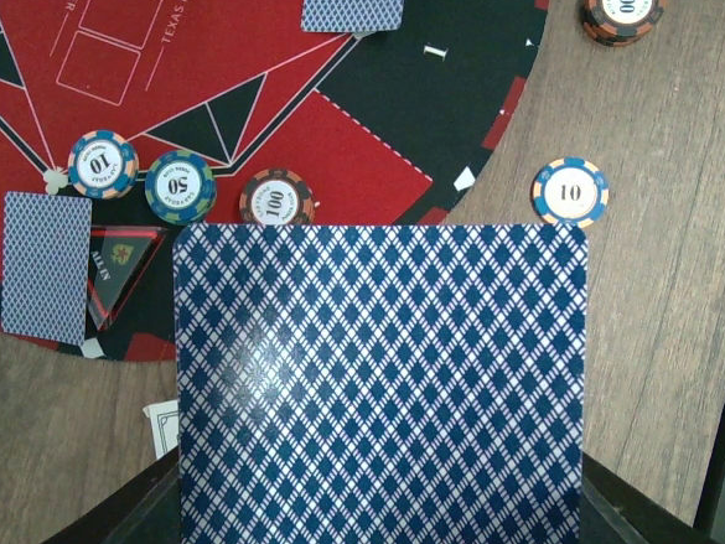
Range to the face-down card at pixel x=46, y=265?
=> ~285 millimeters
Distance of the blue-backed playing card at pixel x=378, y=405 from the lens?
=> ~71 millimeters
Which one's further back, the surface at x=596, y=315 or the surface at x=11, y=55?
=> The surface at x=11, y=55
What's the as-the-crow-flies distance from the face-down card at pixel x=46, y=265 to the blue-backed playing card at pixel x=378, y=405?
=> ~285 millimeters
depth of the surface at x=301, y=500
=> ~72 millimeters
